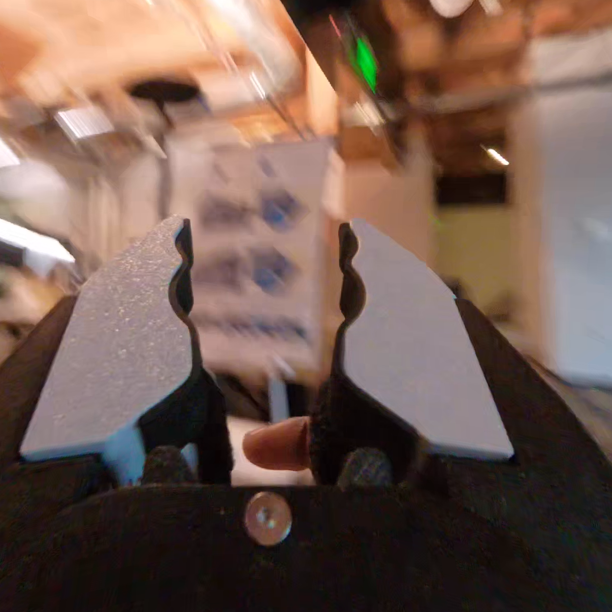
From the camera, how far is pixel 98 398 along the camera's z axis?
0.07 meters

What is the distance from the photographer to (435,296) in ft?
0.32

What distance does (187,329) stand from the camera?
0.08 m

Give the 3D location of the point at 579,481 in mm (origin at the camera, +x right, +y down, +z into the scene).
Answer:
(39, 24, 67)

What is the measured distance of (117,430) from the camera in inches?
2.54

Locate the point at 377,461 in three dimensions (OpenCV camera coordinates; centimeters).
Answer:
(1.0, 2.2, 6.5)

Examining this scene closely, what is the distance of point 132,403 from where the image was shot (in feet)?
0.23

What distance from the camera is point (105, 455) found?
0.207ft

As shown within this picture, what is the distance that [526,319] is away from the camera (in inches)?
199.99

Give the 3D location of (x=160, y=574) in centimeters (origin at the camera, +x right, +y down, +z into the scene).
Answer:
(-1.7, 3.0, 4.9)

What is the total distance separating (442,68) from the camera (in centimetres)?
452.1

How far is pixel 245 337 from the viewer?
0.69 metres
